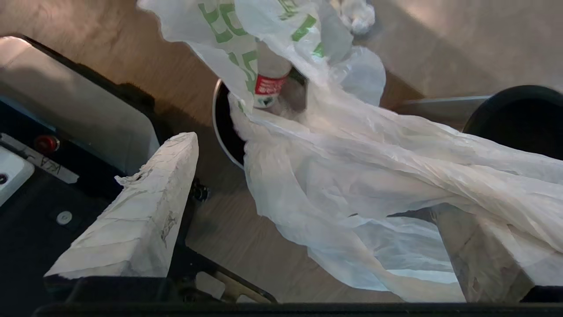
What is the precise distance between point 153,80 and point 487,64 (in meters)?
0.853

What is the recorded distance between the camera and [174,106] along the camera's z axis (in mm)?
690

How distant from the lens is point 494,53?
73.8cm

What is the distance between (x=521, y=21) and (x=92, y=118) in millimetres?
1029

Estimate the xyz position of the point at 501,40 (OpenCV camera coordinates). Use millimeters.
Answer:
(573, -315, 737)

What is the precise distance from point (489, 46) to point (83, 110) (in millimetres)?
942

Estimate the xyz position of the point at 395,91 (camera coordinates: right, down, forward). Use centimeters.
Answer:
(28.8, -17.6, 72.2)

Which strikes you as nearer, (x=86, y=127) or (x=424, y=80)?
(x=86, y=127)

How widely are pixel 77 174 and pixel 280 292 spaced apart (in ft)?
1.769

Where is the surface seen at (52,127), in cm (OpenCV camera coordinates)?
(-39.4, -5.7, 48.4)

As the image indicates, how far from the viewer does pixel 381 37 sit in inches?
28.07

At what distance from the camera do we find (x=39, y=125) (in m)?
0.483

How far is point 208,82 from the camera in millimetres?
692

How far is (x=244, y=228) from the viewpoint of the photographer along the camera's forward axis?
727mm

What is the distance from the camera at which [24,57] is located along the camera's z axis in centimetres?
47.8

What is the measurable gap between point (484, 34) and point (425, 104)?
0.328 m

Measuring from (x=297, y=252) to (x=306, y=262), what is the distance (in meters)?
0.038

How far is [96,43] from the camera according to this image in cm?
67.0

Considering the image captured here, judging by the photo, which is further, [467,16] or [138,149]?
[467,16]

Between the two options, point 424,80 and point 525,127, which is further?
point 424,80

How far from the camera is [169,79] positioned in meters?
0.686
